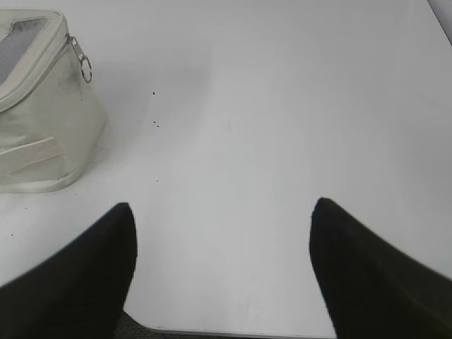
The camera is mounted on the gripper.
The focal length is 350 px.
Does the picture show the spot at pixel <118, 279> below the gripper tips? yes
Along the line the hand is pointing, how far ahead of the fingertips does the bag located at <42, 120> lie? 21.6 centimetres
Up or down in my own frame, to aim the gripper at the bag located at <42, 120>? down
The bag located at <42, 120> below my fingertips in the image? no
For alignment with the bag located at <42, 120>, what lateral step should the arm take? left by 16.5 centimetres
